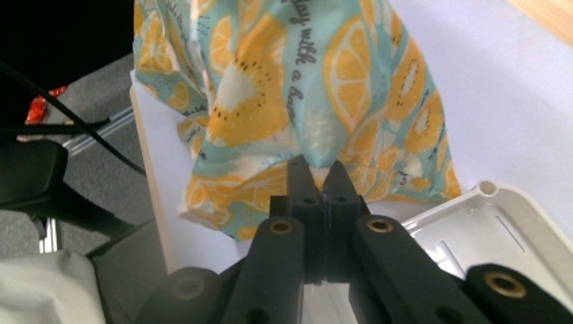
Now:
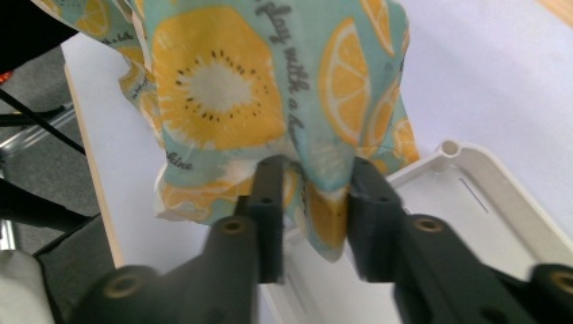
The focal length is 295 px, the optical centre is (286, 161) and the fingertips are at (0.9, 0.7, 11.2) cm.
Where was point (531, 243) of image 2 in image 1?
[568, 284]
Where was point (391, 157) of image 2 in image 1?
[437, 196]
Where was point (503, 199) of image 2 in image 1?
[540, 238]
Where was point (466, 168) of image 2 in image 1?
[504, 207]
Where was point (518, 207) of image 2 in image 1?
[554, 247]
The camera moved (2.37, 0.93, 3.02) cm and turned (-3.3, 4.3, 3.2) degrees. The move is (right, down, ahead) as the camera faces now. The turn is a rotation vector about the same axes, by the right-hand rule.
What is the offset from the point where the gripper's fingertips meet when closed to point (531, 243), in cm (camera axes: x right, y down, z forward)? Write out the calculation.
In image 1: (568, 284)
Lens distortion: small
Corrected for the turn = (568, 284) rotated by (3.3, -4.3, -3.2) degrees = (529, 243)
Parallax in x = 529 - 531 = -2 px, too small to triangulate
Estimated depth: about 22.7 cm
Right of the camera: about 19.1 cm
Down from the camera: about 6.4 cm
Offset = (right, down, depth) - fingertips = (19.1, 6.4, 22.7) - (0.9, 0.7, 11.2) = (18.2, 5.7, 11.5) cm
Between the fingers? no
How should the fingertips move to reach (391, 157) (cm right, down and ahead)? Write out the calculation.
In image 1: (437, 196)
Lens distortion: small, but the parallax is too slight for a reliable depth
Estimated depth: about 24.3 cm
Right of the camera = (x - centre x) * depth / focal length = (391 - 286) * 24.3 / 295 = 8.6 cm
Down from the camera = (y - centre y) * depth / focal length = (157 - 161) * 24.3 / 295 = -0.3 cm
Offset = (right, down, depth) - fingertips = (8.6, -0.3, 24.3) - (0.9, 0.7, 11.2) = (7.7, -1.0, 13.1) cm
Between the fingers? no
